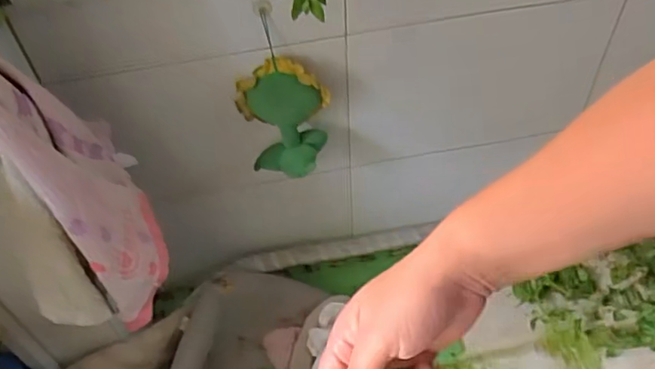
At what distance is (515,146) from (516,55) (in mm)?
209

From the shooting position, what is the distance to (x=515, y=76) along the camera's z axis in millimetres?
1091

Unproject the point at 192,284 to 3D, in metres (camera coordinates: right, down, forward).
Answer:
(-0.299, 0.222, 1.319)

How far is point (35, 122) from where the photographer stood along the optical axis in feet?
2.23

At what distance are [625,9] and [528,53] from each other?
168 mm

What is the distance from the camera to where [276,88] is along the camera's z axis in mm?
899

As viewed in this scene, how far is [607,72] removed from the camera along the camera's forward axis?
1.12 metres

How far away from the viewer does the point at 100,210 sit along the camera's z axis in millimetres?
761

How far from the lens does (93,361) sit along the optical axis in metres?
1.01

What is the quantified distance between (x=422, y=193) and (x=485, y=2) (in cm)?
46.9

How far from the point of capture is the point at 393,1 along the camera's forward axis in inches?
35.34

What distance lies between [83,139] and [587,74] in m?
0.88

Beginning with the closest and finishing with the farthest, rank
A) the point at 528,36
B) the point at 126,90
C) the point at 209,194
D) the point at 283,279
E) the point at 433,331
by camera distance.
1. the point at 433,331
2. the point at 126,90
3. the point at 528,36
4. the point at 209,194
5. the point at 283,279

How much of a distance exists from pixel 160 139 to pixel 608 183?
0.82 m

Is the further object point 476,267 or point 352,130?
point 352,130

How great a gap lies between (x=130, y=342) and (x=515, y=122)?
82.2 cm

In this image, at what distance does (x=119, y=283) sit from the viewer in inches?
31.09

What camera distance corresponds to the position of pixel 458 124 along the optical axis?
114.8 cm

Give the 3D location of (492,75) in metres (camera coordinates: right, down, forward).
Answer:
(0.297, -0.197, 1.081)

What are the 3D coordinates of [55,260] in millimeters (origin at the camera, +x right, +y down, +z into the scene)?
(-339, 95, 740)

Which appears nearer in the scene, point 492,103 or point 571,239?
point 571,239

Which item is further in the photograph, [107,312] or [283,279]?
[283,279]

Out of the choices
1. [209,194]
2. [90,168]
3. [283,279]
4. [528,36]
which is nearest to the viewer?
[90,168]
